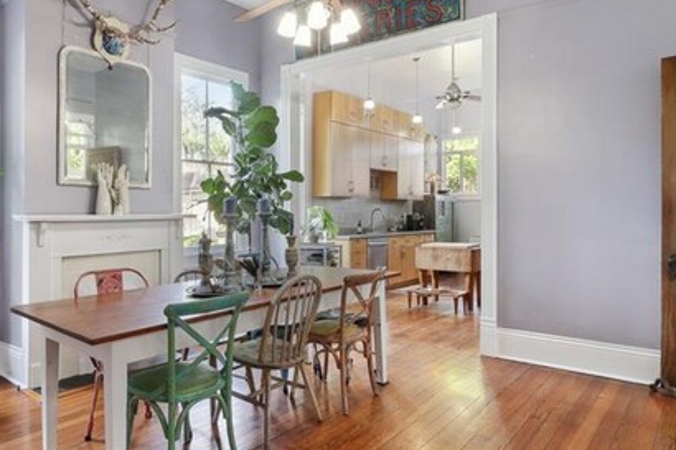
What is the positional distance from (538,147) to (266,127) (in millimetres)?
2145

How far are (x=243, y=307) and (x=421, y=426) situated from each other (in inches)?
50.0

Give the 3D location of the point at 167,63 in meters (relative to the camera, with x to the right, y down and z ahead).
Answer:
(-1.53, -1.44, 4.19)

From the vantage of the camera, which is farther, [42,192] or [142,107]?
[142,107]

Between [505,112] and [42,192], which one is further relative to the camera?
[505,112]

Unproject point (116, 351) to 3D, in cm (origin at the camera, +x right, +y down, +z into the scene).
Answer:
(-88, 50, 186)

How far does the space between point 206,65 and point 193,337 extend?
369cm

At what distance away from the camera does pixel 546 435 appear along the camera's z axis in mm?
2877

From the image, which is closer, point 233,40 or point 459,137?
point 233,40

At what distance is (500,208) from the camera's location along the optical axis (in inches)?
168

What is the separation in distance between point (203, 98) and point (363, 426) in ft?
12.1

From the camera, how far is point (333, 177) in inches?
261

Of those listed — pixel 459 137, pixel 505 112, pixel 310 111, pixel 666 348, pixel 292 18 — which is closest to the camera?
pixel 292 18

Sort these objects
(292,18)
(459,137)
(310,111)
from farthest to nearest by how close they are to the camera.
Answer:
(459,137)
(310,111)
(292,18)

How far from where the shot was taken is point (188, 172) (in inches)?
195

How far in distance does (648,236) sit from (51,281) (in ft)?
13.7

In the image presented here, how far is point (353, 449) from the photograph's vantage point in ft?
8.49

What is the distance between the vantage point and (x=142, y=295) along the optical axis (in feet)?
8.54

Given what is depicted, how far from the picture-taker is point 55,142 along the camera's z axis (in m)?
3.35

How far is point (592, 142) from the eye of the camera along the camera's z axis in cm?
391

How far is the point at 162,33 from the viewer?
4.12 m

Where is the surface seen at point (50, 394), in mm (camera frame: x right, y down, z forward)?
(-1411, 833, 2257)

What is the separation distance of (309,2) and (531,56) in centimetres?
217
